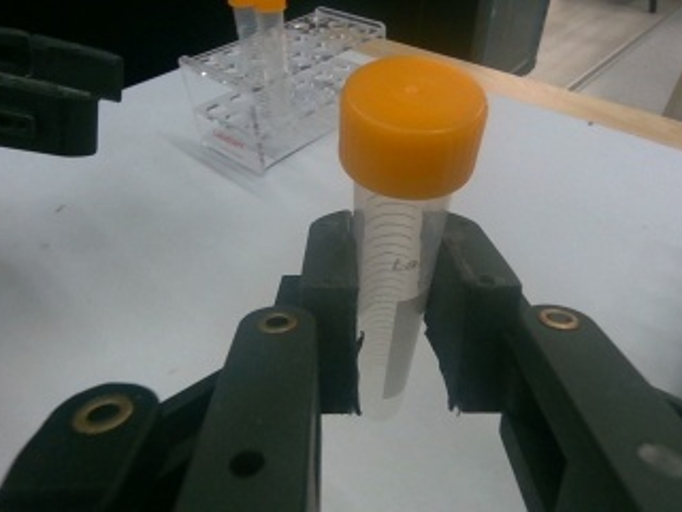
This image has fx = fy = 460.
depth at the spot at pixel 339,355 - 8 centimetres
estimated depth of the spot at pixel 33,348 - 25 centimetres
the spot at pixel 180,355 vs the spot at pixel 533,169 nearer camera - the spot at pixel 180,355
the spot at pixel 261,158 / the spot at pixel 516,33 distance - 168 centimetres
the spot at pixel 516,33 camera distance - 168 centimetres
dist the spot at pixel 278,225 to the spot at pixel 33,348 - 16 centimetres
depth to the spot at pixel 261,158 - 35 centimetres
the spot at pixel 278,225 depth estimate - 32 centimetres
